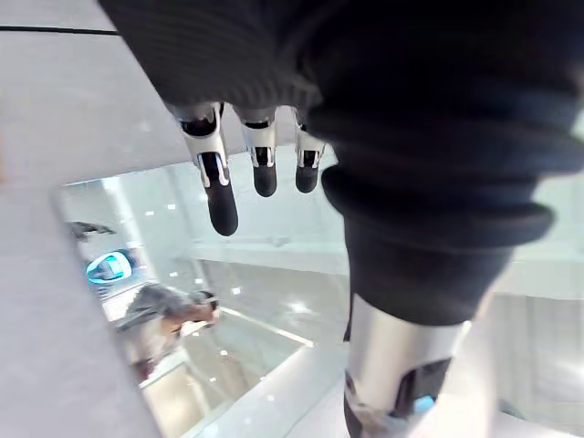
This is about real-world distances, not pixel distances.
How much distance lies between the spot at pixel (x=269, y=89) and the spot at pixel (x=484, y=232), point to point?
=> Close to 2.7 inches.
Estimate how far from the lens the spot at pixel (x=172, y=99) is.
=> 3.7 inches from the camera.
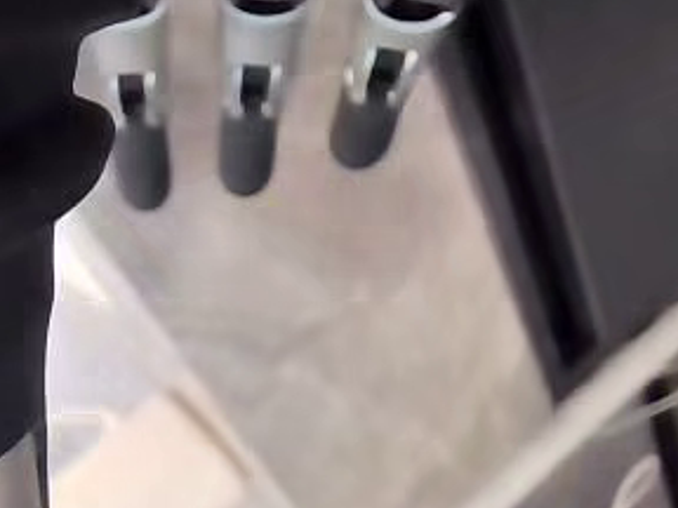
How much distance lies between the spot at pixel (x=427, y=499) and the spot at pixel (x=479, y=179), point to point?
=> Close to 6.0 inches.
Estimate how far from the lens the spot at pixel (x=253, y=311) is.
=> 9.9 inches from the camera.
